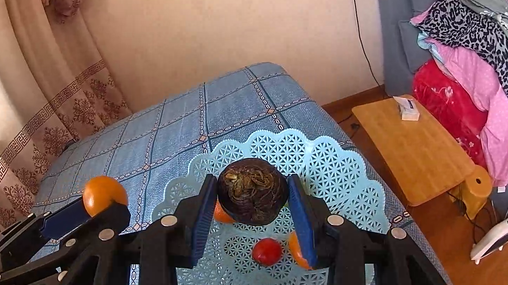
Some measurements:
which is narrower irl: the dark brown round fruit seen at x=251, y=187 or the red tomato seen at x=267, y=251?
Answer:
red tomato
in the frame, does the red tomato seen at x=267, y=251 sit left or right of the orange tomato seen at x=102, y=190?
Answer:
right
Toward the dark brown round fruit seen at x=251, y=187: must the orange tomato seen at x=102, y=190 shift left or right in the frame?
Answer:
right
Would getting the dark brown round fruit seen at x=251, y=187 to the red tomato seen at x=267, y=251 involve moving it closer to the camera or farther from the camera?
Answer:
farther
Can you tell whether the red tomato seen at x=267, y=251 is farther from the camera or closer to it than the orange tomato seen at x=102, y=190?
Answer:
farther
which way does the dark brown round fruit seen at x=251, y=187 move in the image to get to the red tomato seen at x=267, y=251, up or down?
Answer:
down
To put the orange tomato seen at x=102, y=190 at the red tomato seen at x=267, y=251, which way in the frame must it move? Answer with up or down.
Answer:
down
